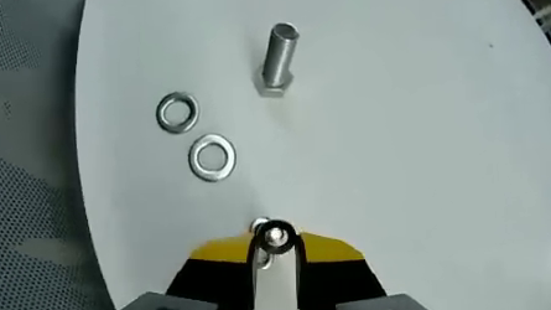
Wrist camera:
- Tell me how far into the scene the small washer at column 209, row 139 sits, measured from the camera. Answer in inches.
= 7.9
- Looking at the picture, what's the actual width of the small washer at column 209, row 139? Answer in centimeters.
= 3.4
